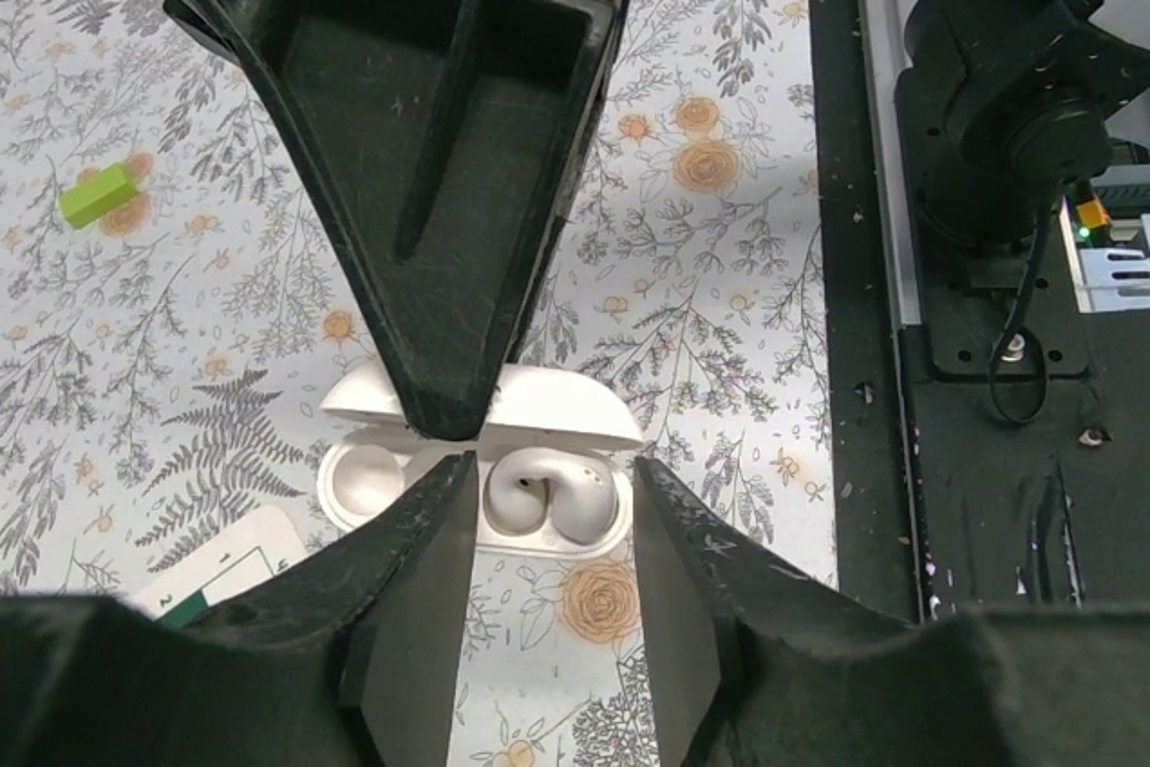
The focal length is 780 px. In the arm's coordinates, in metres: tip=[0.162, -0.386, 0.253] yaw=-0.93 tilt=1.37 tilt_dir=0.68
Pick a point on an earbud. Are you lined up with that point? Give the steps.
Earbud: pixel (550, 485)
Where the gripper would land if lowered straight down: (558, 488)
Offset right in the image ≈ -0.002 m
Offset up in the image ≈ 0.002 m
Image right, in the arm's axes = (cos(yaw), sin(yaw)) = (cos(-0.93), sin(-0.93)) = (0.598, -0.802)
Image up, in the arm's axes = (-sin(yaw), cos(yaw)) = (0.802, 0.598)
Move = offset right * image right + offset up * image up = -0.002 * (0.598, -0.802) + 0.002 * (0.802, 0.598) = (0.000, 0.003) m
Goal = tip + move = (0.162, -0.386) + (0.000, 0.003) = (0.162, -0.383) m
Distance to move = sqrt(0.000^2 + 0.003^2) = 0.003 m
Lined up (within 0.02 m)? 0.003 < 0.02, so yes
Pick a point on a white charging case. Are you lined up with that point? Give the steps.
White charging case: pixel (556, 409)
Where the gripper would land if lowered straight down: (558, 488)
Offset right in the image ≈ 0.002 m
Offset up in the image ≈ 0.011 m
Image right, in the arm's axes = (cos(yaw), sin(yaw)) = (cos(-0.93), sin(-0.93)) = (0.598, -0.802)
Image up, in the arm's axes = (-sin(yaw), cos(yaw)) = (0.802, 0.598)
Move = offset right * image right + offset up * image up = 0.002 * (0.598, -0.802) + 0.011 * (0.802, 0.598) = (0.010, 0.005) m
Goal = tip + move = (0.162, -0.386) + (0.010, 0.005) = (0.172, -0.381) m
Distance to move = sqrt(0.010^2 + 0.005^2) = 0.011 m
Lined up (within 0.02 m)? 0.011 < 0.02, so yes
